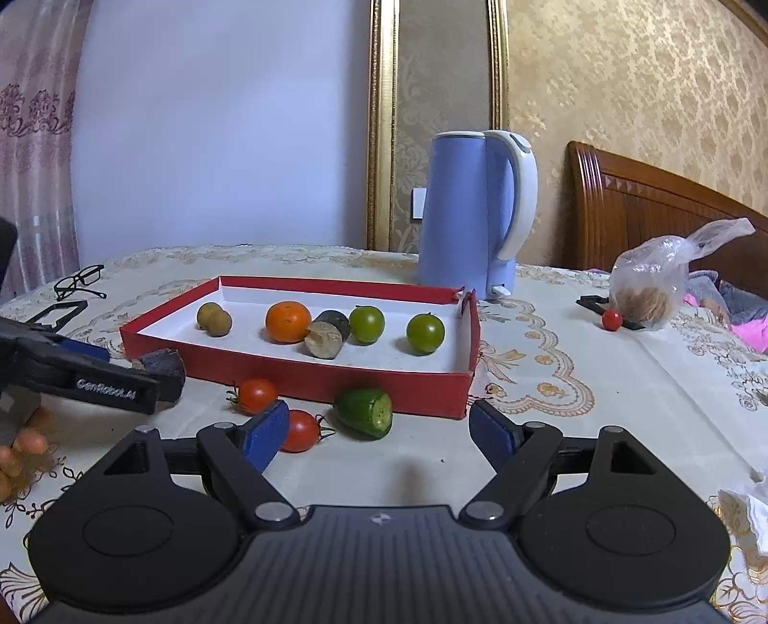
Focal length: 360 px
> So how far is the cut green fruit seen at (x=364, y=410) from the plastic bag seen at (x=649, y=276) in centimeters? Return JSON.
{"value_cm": 37.7}
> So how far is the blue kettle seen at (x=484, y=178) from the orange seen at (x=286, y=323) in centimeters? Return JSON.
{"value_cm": 31.0}
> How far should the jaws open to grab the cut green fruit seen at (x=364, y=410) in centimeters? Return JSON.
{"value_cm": 3.4}
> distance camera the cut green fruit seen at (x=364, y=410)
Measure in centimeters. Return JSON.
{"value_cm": 20.6}
